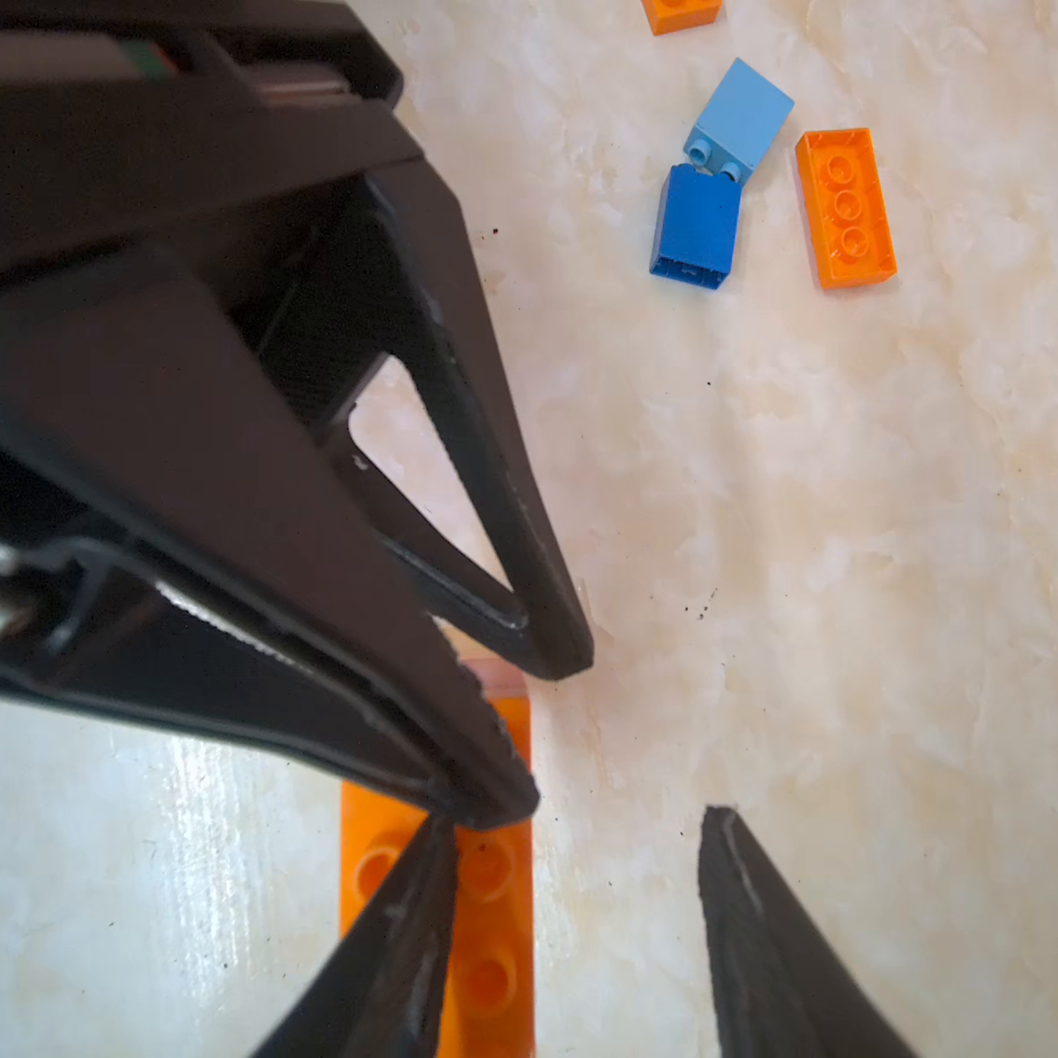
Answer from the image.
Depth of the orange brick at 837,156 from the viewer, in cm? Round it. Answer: About 26 centimeters from the camera.
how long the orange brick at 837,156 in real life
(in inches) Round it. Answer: 3 inches or so.
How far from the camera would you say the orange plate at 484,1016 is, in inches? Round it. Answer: It's roughly 4 inches from the lens.
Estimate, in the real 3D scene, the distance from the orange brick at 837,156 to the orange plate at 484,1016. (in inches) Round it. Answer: My estimate is 12 inches.
